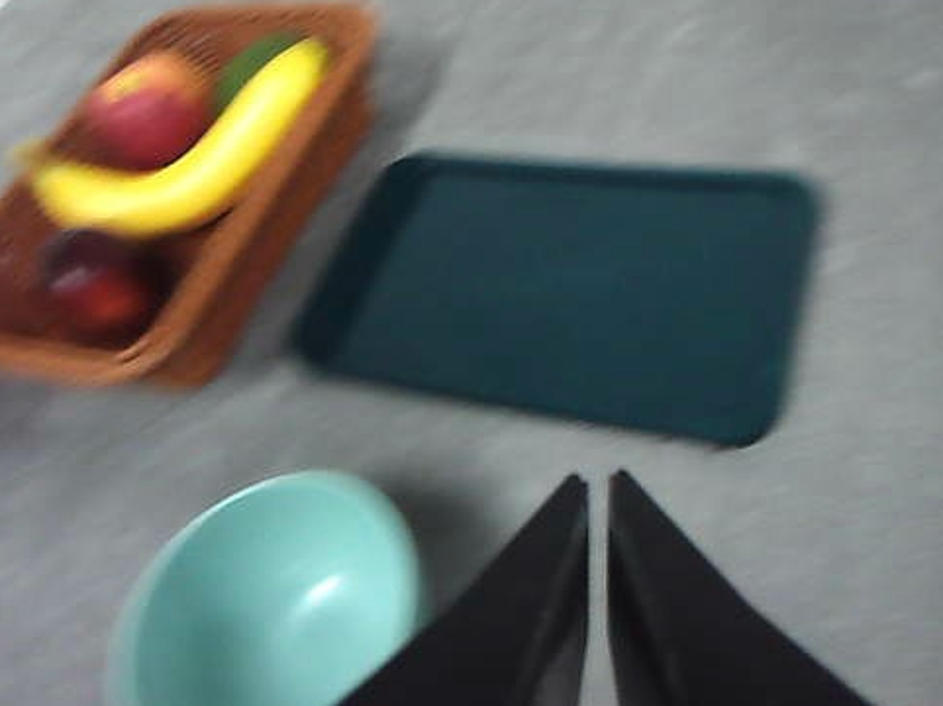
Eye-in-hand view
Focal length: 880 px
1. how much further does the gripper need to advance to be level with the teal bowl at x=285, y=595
21.0 cm
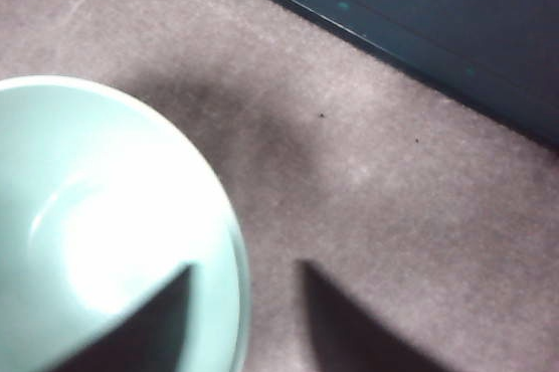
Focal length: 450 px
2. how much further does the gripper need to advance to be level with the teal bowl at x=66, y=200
4.9 cm
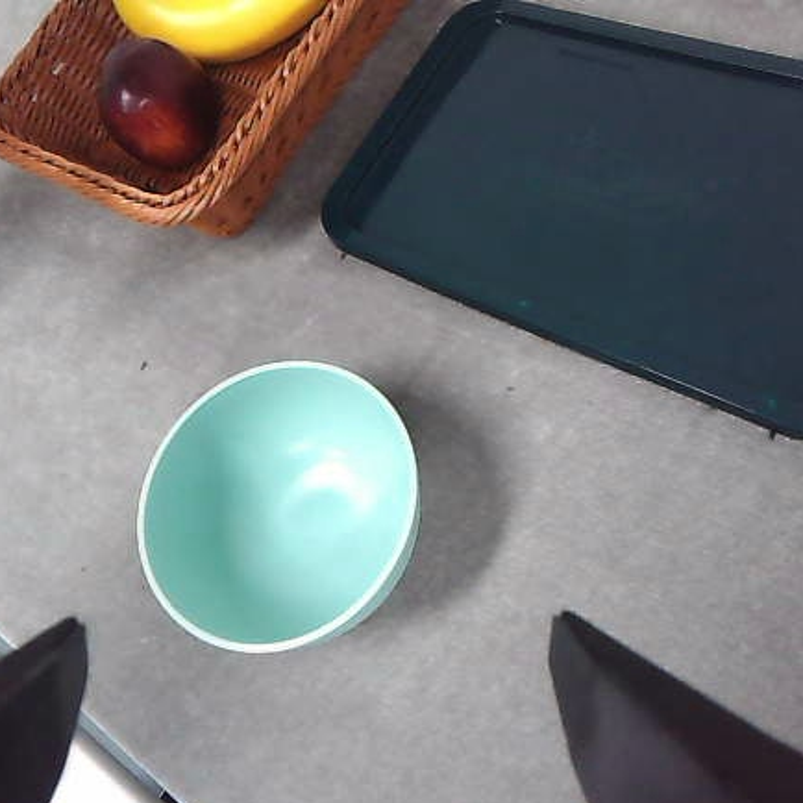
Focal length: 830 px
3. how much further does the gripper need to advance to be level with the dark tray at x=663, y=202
28.3 cm
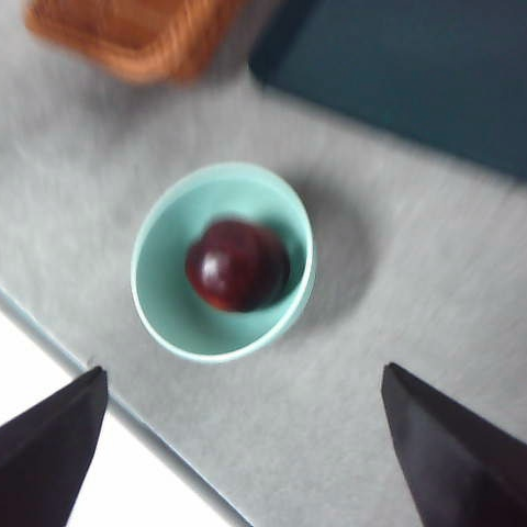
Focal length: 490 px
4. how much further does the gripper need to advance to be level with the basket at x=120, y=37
39.4 cm
